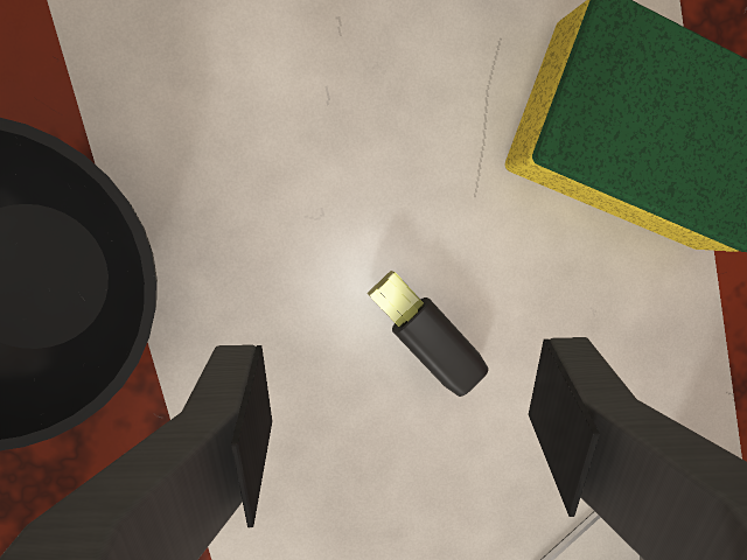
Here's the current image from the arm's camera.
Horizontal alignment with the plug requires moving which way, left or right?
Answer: right
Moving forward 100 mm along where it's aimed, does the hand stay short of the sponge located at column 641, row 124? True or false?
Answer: false
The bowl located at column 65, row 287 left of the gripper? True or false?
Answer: true
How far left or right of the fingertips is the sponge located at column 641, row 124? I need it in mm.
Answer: right by 78
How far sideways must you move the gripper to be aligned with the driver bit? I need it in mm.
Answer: right by 71
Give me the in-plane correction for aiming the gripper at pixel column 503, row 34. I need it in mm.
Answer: right by 42 / up by 66
